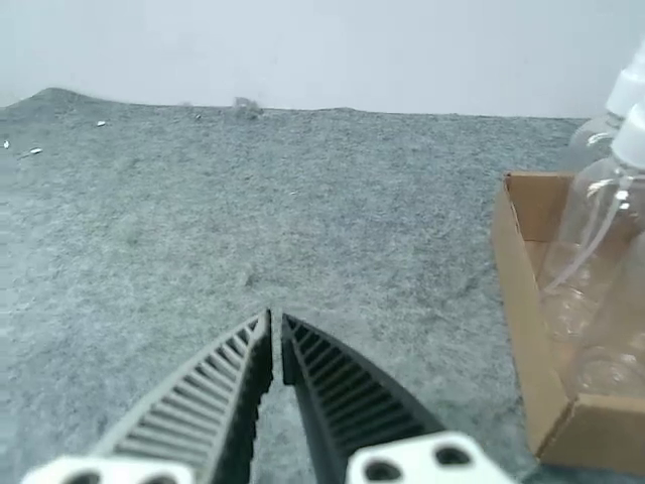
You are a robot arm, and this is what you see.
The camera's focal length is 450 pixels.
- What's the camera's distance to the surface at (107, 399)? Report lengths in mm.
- approx. 215 mm
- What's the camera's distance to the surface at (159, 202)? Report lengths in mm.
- approx. 304 mm
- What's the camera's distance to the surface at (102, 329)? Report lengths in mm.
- approx. 241 mm
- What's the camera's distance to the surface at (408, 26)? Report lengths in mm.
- approx. 407 mm
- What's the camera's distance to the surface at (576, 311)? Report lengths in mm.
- approx. 220 mm
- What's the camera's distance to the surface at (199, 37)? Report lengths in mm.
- approx. 440 mm
